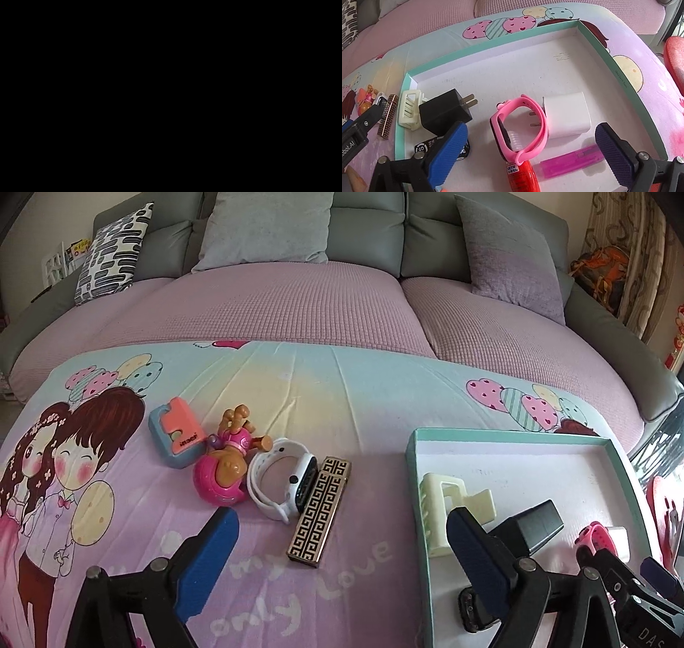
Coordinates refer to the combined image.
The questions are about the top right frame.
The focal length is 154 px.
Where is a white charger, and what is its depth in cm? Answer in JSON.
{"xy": [567, 116], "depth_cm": 13.7}
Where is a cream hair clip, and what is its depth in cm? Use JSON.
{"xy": [409, 110], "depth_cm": 15.2}
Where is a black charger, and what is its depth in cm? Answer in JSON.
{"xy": [445, 114], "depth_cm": 13.7}
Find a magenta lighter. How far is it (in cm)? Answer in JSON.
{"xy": [572, 161], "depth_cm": 12.7}
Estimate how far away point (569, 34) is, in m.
0.232
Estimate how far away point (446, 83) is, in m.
0.204
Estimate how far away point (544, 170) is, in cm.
12.6
